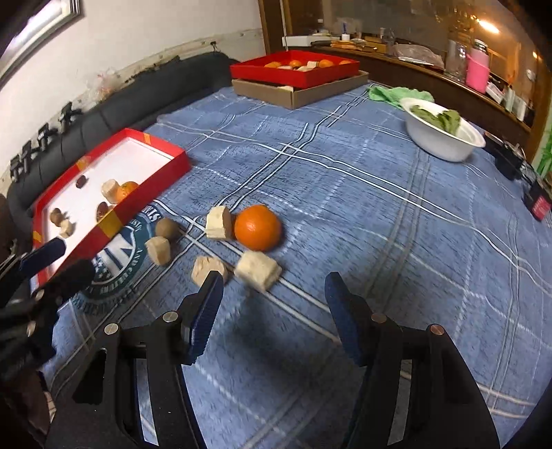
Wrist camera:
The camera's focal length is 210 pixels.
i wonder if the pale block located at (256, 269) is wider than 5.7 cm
no
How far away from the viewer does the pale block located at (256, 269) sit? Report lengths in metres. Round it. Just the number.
0.13
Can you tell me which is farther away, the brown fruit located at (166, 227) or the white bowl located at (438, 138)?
white bowl
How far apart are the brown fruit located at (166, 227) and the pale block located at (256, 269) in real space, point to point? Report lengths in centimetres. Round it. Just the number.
10
